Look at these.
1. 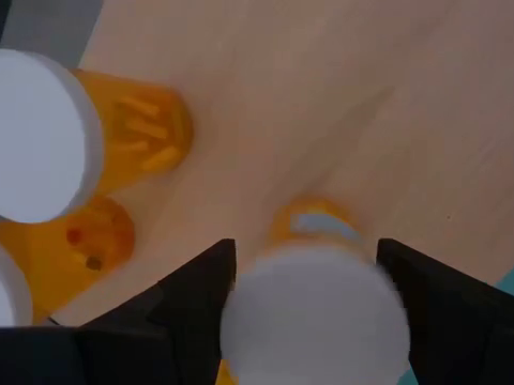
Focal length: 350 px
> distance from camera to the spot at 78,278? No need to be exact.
around 0.14 m
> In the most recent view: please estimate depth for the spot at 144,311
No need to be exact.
around 0.06 m
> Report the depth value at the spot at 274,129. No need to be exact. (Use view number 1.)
around 0.14 m
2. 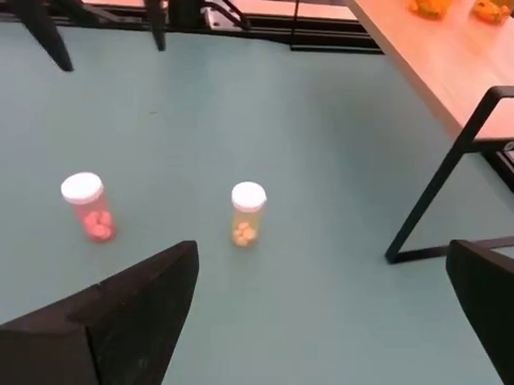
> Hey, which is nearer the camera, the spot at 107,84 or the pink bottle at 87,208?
the pink bottle at 87,208
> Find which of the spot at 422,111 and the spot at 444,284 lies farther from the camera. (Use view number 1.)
the spot at 422,111
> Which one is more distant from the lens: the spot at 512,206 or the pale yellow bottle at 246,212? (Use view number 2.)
the spot at 512,206
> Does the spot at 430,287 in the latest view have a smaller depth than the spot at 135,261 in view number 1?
no
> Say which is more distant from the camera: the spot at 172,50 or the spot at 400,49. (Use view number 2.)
the spot at 172,50
